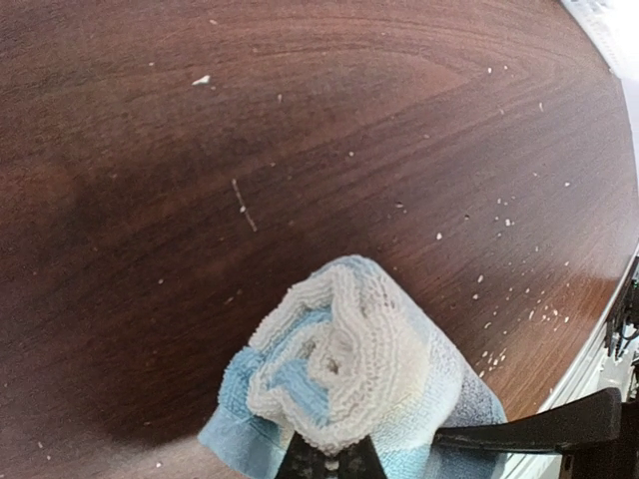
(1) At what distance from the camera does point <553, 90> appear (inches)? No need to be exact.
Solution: About 8in.
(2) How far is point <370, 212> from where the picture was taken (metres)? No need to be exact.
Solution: About 0.13m.
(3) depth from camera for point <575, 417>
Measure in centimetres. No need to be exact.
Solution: About 9cm.
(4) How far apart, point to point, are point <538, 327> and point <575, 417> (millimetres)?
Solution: About 140mm.
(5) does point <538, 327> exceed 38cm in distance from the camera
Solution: No.
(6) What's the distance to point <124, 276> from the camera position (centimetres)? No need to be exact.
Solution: About 9cm.
